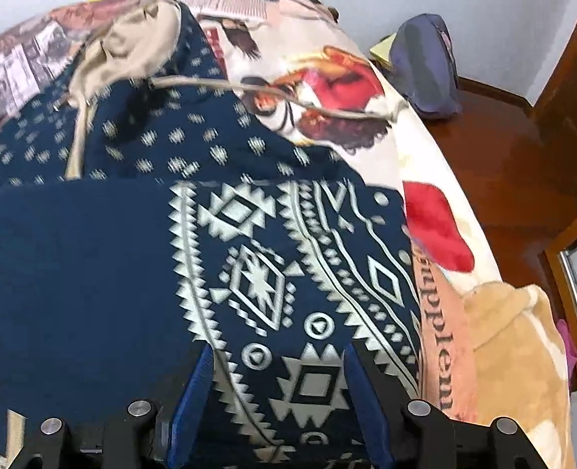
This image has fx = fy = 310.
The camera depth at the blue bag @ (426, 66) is 0.991 m.
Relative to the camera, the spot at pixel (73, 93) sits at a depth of 0.225 m.
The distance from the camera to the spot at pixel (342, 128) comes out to 0.291 m.
